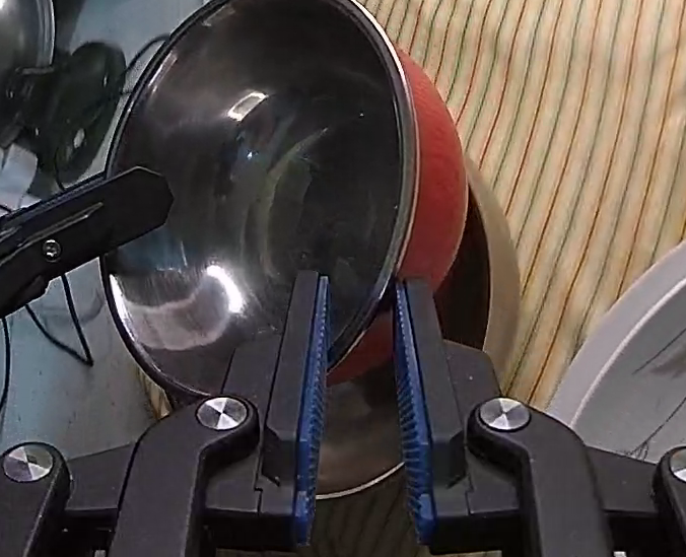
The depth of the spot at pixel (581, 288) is 0.21 m.
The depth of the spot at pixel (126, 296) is 0.17 m.
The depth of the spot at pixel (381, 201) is 0.16 m.
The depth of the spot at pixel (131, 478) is 0.07 m.
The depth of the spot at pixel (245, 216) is 0.19 m.
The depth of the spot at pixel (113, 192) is 0.16 m.
